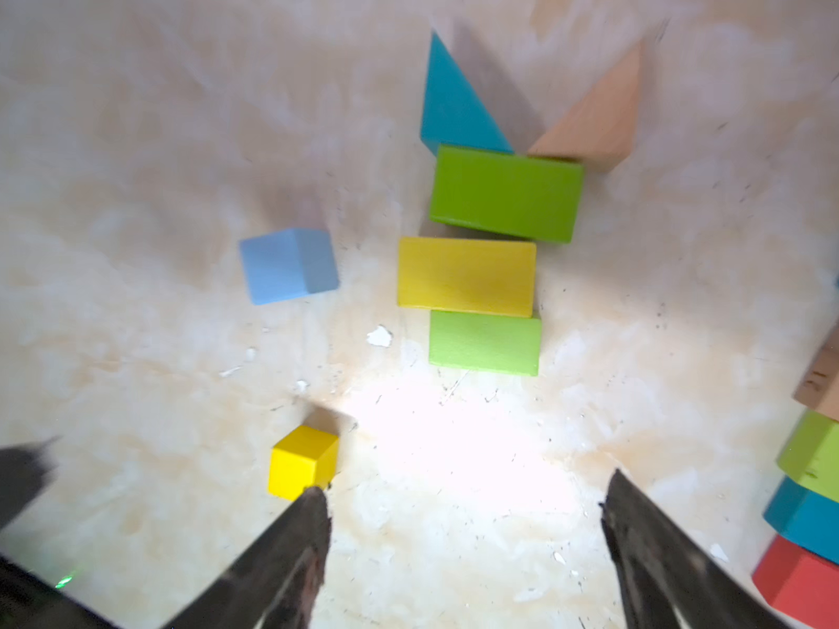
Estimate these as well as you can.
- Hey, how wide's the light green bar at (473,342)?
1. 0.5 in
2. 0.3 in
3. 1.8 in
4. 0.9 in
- 4. 0.9 in
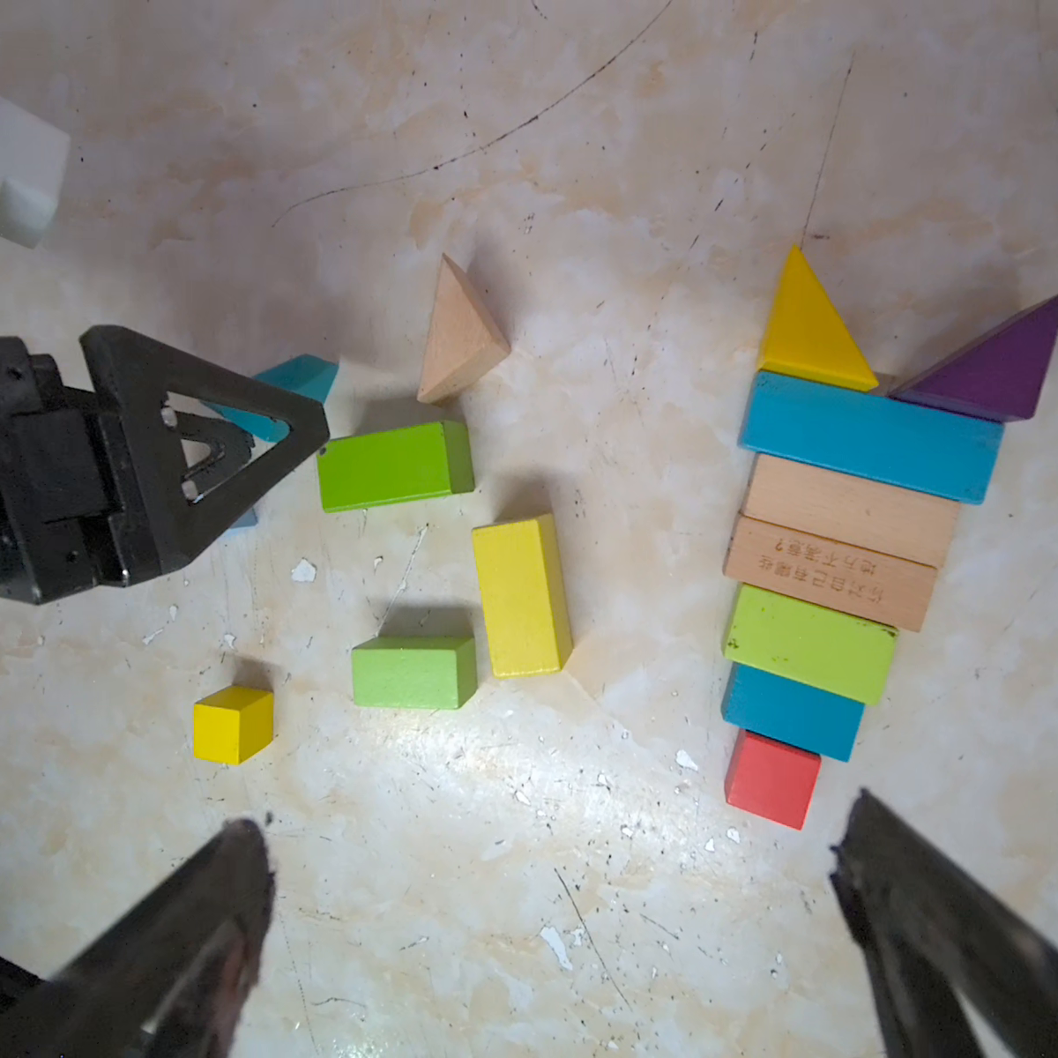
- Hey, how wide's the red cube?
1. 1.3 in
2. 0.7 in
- 1. 1.3 in
